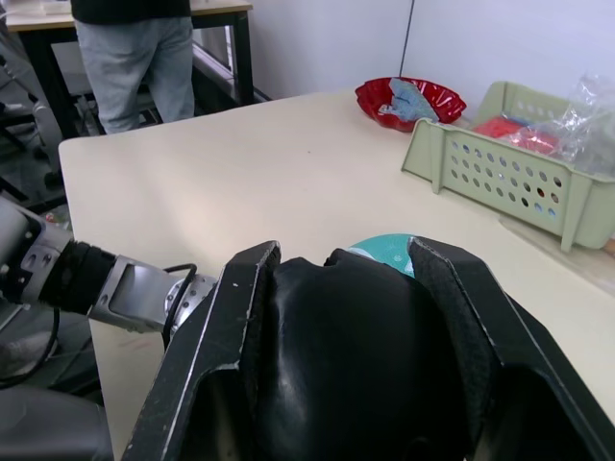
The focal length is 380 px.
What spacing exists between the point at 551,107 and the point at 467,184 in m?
0.245

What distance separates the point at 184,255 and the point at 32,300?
0.688 ft

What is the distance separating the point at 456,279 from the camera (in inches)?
2.78

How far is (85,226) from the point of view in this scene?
1.803 feet

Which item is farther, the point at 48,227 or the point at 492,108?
the point at 492,108

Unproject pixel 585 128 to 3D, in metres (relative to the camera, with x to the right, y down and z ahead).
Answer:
(0.374, -0.130, 0.493)

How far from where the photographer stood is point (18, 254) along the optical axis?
0.295 m

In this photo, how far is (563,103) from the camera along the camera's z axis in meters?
0.640

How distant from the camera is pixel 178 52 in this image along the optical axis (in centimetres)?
125.4

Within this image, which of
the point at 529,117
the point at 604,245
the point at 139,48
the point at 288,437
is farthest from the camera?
the point at 139,48

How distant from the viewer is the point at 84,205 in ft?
1.937

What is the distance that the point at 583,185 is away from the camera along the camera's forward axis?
46.0 cm

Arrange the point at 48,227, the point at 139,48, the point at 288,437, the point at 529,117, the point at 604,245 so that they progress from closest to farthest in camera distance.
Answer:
the point at 288,437, the point at 48,227, the point at 604,245, the point at 529,117, the point at 139,48

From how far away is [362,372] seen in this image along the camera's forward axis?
0.214 feet

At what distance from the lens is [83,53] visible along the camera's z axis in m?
1.139

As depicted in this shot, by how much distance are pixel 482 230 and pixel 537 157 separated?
0.397 feet

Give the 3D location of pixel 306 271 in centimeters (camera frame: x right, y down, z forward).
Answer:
(0.0, 1.0, 8.1)

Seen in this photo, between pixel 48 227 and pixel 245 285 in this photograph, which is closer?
pixel 245 285

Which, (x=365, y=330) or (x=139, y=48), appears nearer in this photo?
(x=365, y=330)

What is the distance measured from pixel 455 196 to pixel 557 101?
0.869ft

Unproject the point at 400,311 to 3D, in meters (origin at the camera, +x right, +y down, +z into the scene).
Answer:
(0.018, 0.017, 0.074)

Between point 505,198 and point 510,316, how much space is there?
54.8 centimetres

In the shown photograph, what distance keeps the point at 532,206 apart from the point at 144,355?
1.754ft
